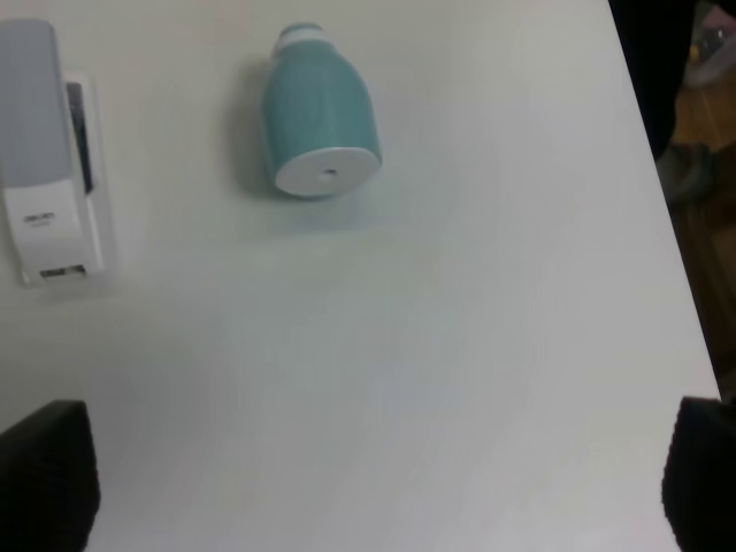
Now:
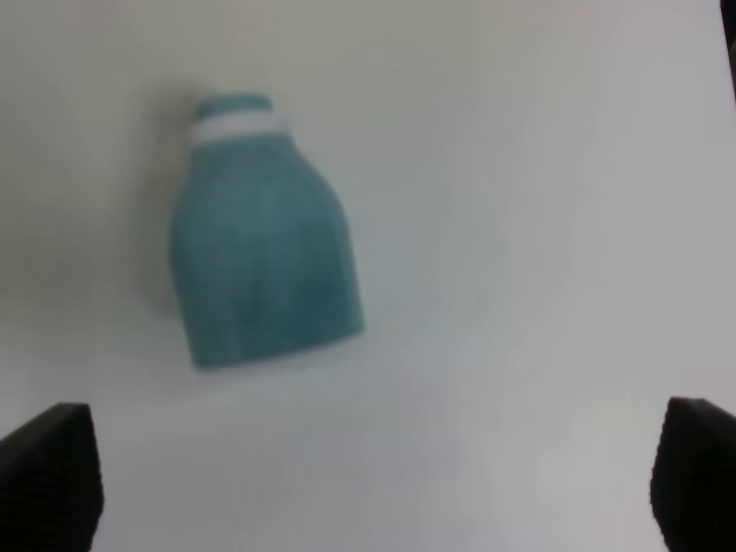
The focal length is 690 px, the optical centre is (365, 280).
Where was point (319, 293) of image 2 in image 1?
[354, 125]
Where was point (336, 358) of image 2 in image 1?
[357, 229]
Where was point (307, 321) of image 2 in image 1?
[347, 136]
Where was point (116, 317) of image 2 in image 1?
[207, 196]
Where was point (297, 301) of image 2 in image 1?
[341, 124]
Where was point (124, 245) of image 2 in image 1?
[216, 151]
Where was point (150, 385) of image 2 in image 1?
[227, 241]
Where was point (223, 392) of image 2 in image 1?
[278, 248]
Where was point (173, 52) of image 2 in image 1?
[255, 38]
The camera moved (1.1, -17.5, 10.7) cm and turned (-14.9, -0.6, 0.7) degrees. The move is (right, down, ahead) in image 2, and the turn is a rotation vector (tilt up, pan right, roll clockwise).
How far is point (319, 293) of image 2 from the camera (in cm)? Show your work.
Match in image 1: (354, 125)
Lens distortion: small
Without the rotation = (354, 125) rotated by (14.9, 0.6, -0.7) degrees = (357, -80)
Parallax in y = -80 − 293 = -373 px
Pixels from centre = -80 − 280 = -360 px
Depth = (focal length × move down − pixels from centre × move ahead) / parallax = (690 × (-17.5) − (-360) × 10.7) / (-373) = (-12075 − (-3852)) / (-373) = -8223 / (-373) = 22.0 cm
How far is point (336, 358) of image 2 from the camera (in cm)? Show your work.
Match in image 1: (357, 229)
Lens distortion: small
Without the rotation = (357, 229) rotated by (14.9, 0.6, -0.7) degrees = (362, 41)
Parallax in y = 41 − 358 = -317 px
Pixels from centre = 41 − 280 = -239 px
Depth = (focal length × move down − pixels from centre × move ahead) / parallax = (690 × (-17.5) − (-239) × 10.7) / (-317) = (-12075 − (-2557.3)) / (-317) = -9517.7 / (-317) = 30.0 cm
